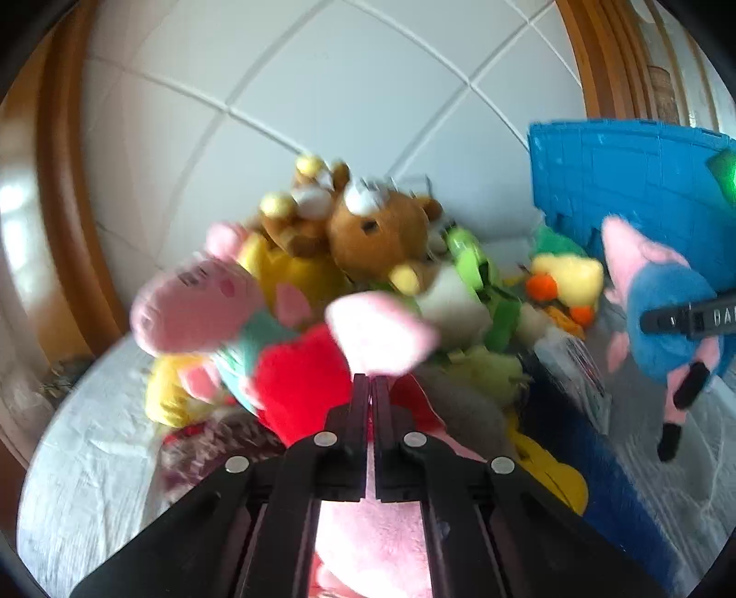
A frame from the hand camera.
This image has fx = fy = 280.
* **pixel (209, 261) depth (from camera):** 211 mm
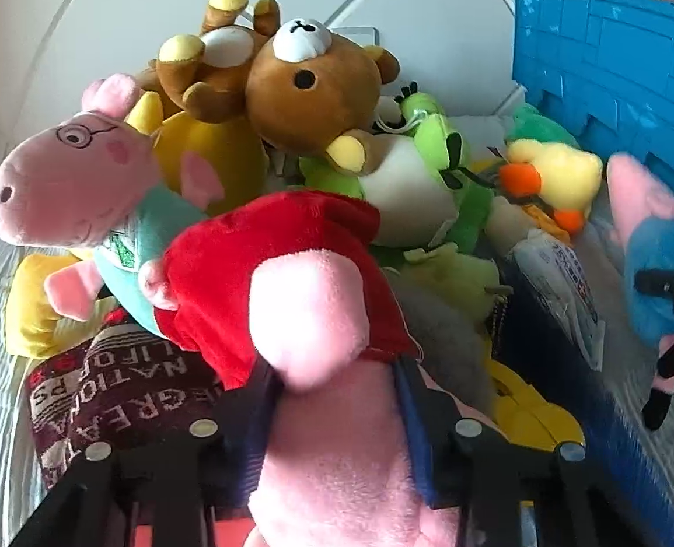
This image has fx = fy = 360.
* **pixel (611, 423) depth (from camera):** 176 mm
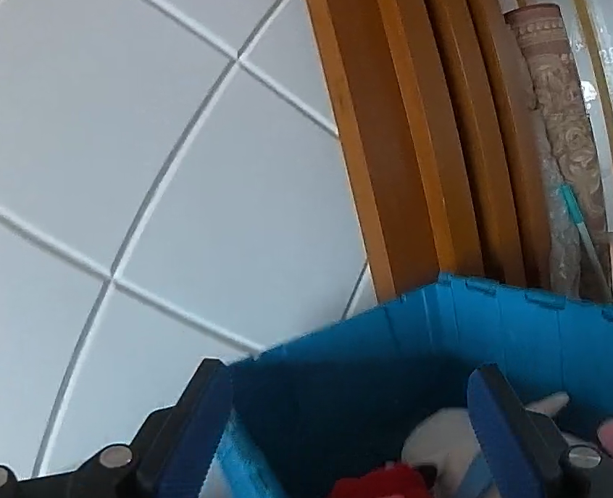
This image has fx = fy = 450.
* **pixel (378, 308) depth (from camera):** 645 mm
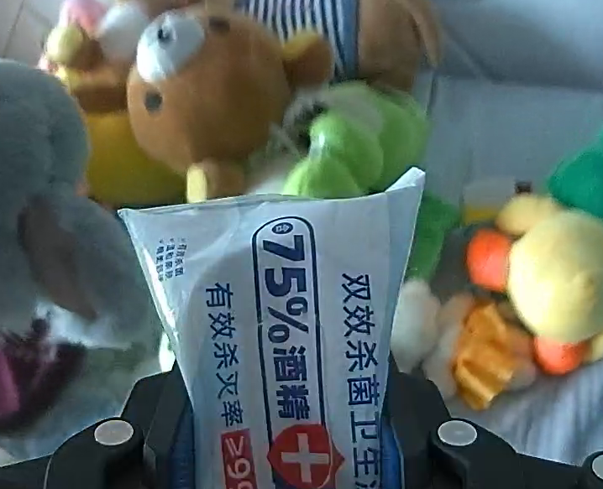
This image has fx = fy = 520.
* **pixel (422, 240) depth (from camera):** 368 mm
